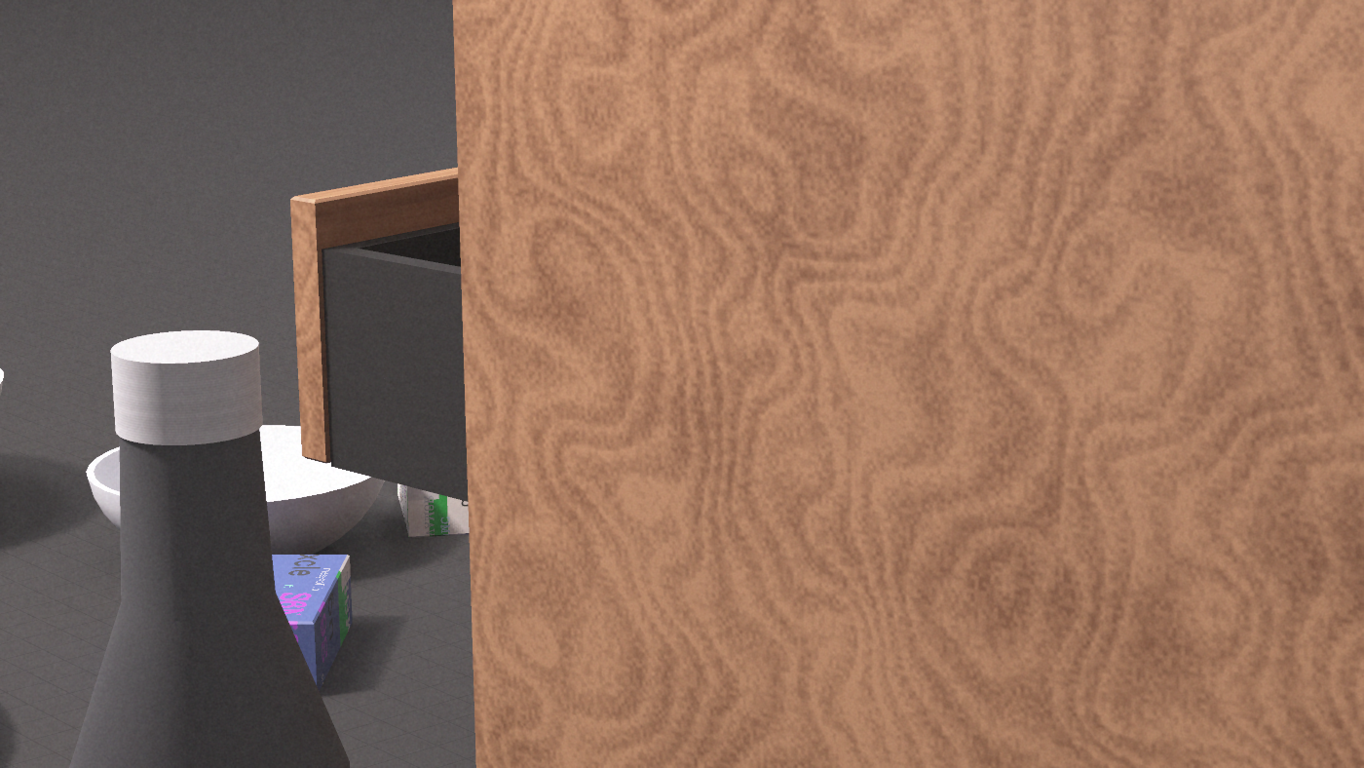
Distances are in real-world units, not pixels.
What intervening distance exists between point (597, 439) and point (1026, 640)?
152 millimetres

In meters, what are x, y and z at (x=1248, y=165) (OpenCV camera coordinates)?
(0.129, -0.050, 0.650)

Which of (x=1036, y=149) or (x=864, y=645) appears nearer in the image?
(x=1036, y=149)

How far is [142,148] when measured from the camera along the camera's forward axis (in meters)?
2.33

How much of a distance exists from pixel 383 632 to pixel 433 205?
0.24 metres

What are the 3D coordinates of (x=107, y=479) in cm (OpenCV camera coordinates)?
(-24.9, 4.1, 123.3)

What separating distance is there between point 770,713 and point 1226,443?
17.4 cm

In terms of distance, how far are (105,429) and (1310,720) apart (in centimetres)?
89.2

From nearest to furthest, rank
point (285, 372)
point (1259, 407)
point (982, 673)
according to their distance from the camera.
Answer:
point (1259, 407)
point (982, 673)
point (285, 372)

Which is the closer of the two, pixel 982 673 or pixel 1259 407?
pixel 1259 407

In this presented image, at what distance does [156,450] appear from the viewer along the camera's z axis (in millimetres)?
575

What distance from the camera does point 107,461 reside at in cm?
123.7

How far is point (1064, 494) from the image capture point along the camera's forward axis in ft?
2.31

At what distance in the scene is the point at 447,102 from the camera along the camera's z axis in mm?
2569

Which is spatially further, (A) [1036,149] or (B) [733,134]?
(B) [733,134]

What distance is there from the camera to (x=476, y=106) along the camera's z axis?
32.22 inches

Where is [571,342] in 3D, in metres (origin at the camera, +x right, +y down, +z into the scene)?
(-0.031, -0.012, 0.810)

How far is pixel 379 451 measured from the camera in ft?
2.98

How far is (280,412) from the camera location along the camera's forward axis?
1470mm

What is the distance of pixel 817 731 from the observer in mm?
773

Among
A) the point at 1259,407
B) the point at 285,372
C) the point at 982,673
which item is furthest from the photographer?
the point at 285,372

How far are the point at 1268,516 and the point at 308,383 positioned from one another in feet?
1.21

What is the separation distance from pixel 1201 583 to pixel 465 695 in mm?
431
